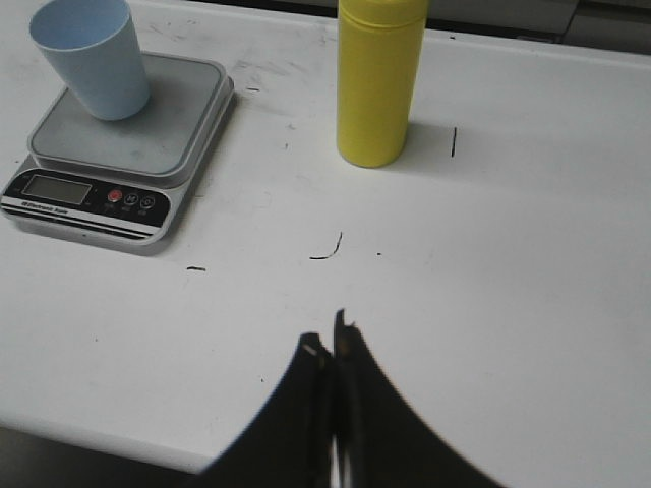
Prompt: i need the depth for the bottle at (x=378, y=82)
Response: 37.3 centimetres

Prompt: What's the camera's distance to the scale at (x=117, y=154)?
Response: 42.2 centimetres

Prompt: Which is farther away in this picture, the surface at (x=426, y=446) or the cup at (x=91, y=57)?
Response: The cup at (x=91, y=57)

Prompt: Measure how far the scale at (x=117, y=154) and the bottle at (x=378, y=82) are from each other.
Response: 22.4 centimetres

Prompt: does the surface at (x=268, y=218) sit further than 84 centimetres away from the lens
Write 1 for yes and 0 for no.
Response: 0

